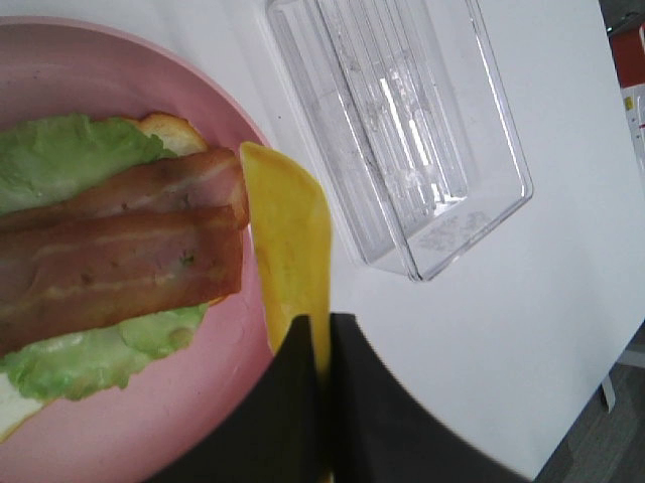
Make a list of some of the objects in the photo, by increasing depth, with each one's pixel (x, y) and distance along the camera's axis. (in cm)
1. bacon strip: [62, 279], 19.8 cm
2. green lettuce leaf: [44, 161], 19.9 cm
3. pink plate: [48, 65], 22.0 cm
4. bread slice: [175, 133], 23.5 cm
5. bacon strip: [215, 177], 23.7 cm
6. clear plastic container: [403, 102], 35.5 cm

